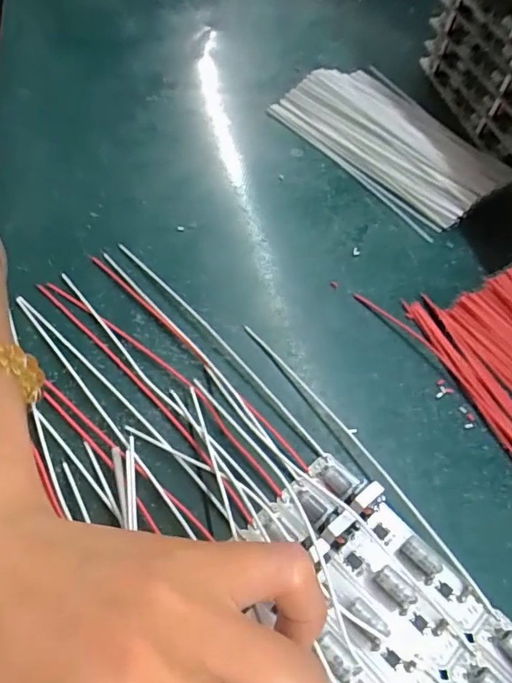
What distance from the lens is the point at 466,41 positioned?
1.027 ft

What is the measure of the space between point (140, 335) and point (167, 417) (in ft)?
0.14

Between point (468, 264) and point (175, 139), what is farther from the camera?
point (175, 139)

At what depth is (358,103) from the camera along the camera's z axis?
0.31 meters

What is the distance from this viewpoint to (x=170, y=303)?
0.750ft

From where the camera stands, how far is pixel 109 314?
223mm

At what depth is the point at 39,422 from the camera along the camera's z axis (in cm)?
18.8

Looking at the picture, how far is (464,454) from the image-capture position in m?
0.20

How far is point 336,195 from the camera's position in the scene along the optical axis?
0.28 m

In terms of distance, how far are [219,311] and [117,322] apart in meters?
0.05

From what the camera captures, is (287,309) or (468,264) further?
(468,264)

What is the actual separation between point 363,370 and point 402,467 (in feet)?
0.15

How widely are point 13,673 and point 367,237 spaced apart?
233 mm

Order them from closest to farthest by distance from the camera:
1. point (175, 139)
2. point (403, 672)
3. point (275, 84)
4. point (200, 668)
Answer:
point (200, 668)
point (403, 672)
point (175, 139)
point (275, 84)

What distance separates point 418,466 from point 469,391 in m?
0.04

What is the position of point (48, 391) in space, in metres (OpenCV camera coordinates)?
(-0.082, 0.020, 0.194)

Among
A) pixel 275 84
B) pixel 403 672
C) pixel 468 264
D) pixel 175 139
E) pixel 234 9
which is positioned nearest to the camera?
pixel 403 672

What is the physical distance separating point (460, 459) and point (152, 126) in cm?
25.2

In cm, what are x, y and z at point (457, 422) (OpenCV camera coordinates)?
(8.3, 3.4, 20.7)

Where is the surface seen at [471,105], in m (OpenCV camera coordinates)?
(0.131, -0.143, 0.319)

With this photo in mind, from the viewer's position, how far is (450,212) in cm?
27.0

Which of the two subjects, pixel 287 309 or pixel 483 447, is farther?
pixel 287 309

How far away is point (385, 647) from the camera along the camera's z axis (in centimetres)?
15.4
